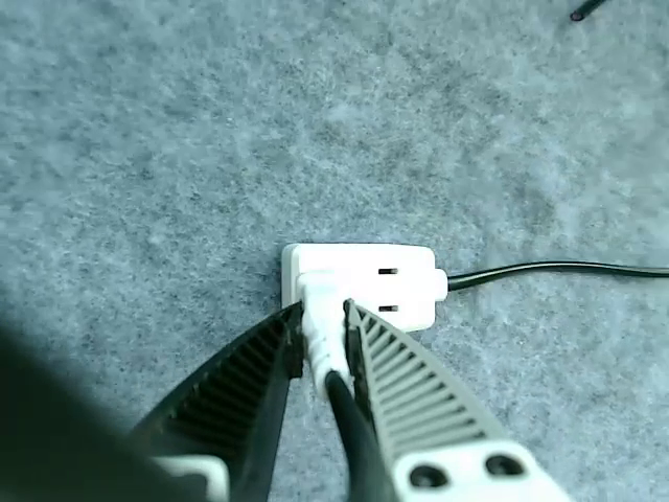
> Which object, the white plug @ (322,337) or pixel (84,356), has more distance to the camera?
Pixel (84,356) is further away.
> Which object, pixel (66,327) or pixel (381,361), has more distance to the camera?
Pixel (66,327) is further away.
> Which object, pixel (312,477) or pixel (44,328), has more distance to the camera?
Pixel (312,477) is further away.
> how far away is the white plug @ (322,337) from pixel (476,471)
Roughly 0.051 meters.
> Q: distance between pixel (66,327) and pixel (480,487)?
Just about 0.148 meters.
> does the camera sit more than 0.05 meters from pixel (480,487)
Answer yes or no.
Yes
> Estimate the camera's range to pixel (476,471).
About 0.071 meters.
